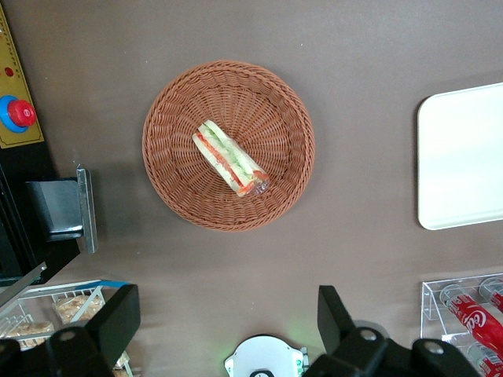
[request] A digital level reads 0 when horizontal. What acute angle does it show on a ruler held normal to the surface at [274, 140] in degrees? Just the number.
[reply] 87
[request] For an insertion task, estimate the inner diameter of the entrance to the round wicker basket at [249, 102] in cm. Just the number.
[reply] 27.4
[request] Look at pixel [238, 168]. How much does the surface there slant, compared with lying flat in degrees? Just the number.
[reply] 39
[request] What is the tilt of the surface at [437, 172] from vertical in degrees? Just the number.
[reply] 89
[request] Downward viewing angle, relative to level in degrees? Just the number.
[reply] 72
